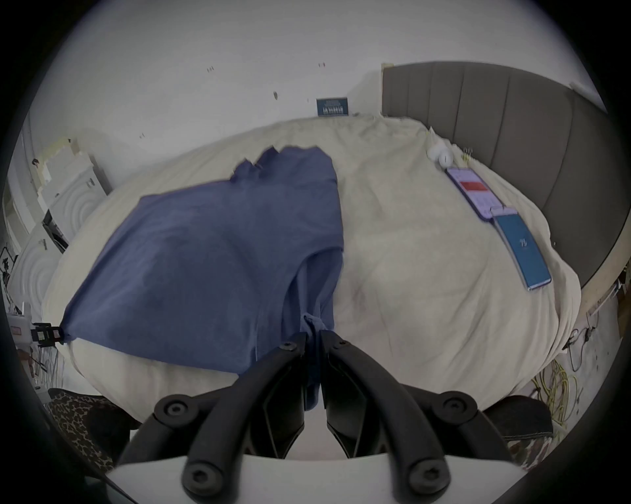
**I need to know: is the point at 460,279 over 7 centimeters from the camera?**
Yes.

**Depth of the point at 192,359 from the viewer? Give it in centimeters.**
The camera is 14.9 centimeters from the point at 192,359.

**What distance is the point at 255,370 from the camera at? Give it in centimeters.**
I'd estimate 6.5 centimeters.

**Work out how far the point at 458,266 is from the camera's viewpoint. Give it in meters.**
About 0.184 meters.

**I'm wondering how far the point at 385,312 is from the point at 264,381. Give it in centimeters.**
14.1 centimeters

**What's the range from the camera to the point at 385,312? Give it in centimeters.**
It's about 16.8 centimeters away.

